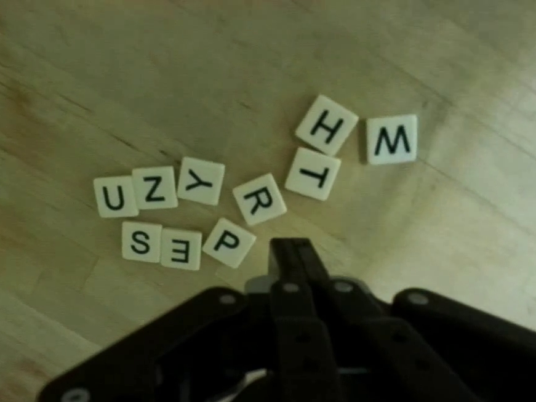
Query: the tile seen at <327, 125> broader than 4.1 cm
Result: Nope
